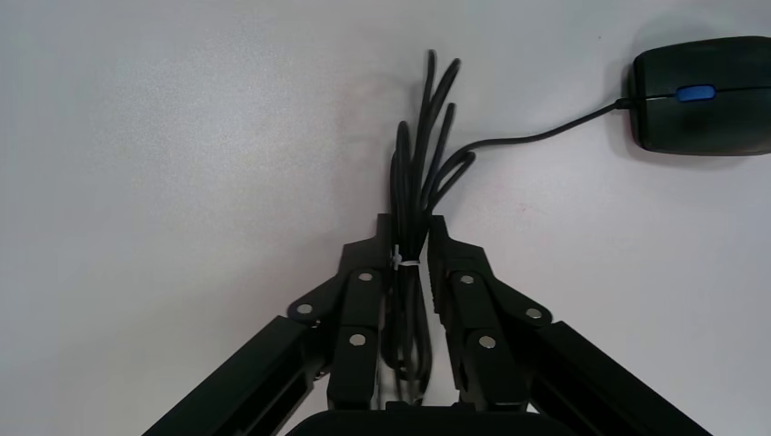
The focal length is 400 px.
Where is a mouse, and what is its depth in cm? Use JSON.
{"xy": [705, 94], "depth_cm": 18.2}
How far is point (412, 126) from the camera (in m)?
0.180
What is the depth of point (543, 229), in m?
0.188
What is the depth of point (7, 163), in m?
0.158
